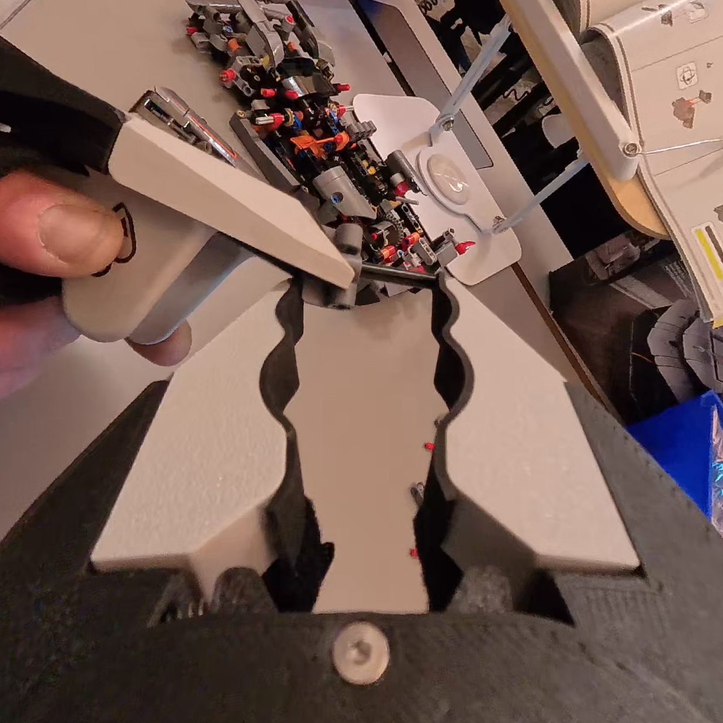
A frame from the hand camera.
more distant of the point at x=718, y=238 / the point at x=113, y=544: The point at x=718, y=238
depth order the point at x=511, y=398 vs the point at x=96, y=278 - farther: The point at x=96, y=278
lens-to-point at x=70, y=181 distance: 12.2 cm
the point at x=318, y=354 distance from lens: 32.2 cm
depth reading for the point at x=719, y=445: 48.6 cm
